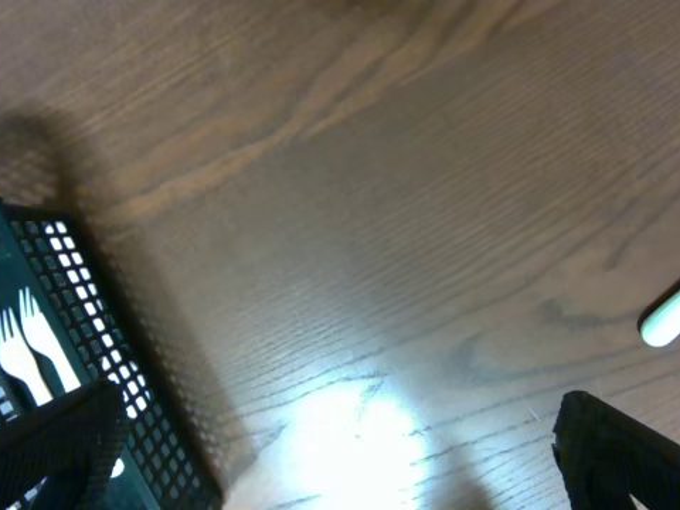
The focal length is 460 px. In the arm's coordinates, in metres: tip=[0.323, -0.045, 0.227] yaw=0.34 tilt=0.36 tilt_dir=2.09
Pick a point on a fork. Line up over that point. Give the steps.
Fork: at (12, 352)
Spot straight below the gripper: (360, 276)
Gap right in the picture ≈ -0.260 m
Gap up in the picture ≈ -0.061 m
Picture right, in the arm's axes = (cos(yaw), sin(yaw)) = (cos(0.34), sin(0.34)) = (0.943, 0.333)
Picture up, in the arm's axes = (-sin(yaw), cos(yaw)) = (-0.333, 0.943)
Move = gap right * picture right + gap up * picture up = -0.260 * (0.943, 0.333) + (-0.061) * (-0.333, 0.943) = (-0.225, -0.144) m
New position = tip + move = (0.323, -0.045) + (-0.225, -0.144) = (0.098, -0.189) m
Distance to move = sqrt((-0.225)^2 + (-0.144)^2) = 0.267 m
Lined up to begin with (within 0.02 m)? 0.267 >= 0.02, so no
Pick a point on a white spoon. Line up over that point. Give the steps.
White spoon: at (679, 310)
Spot straight below the gripper: (360, 276)
Gap right in the picture ≈ 0.220 m
Gap up in the picture ≈ -0.019 m
Picture right, in the arm's axes = (cos(yaw), sin(yaw)) = (cos(0.34), sin(0.34)) = (0.943, 0.333)
Picture up, in the arm's axes = (-sin(yaw), cos(yaw)) = (-0.333, 0.943)
Move = gap right * picture right + gap up * picture up = 0.220 * (0.943, 0.333) + (-0.019) * (-0.333, 0.943) = (0.214, 0.055) m
New position = tip + move = (0.323, -0.045) + (0.214, 0.055) = (0.537, 0.010) m
Distance to move = sqrt(0.214^2 + 0.055^2) = 0.221 m
Lined up to begin with (within 0.02 m)? 0.221 >= 0.02, so no
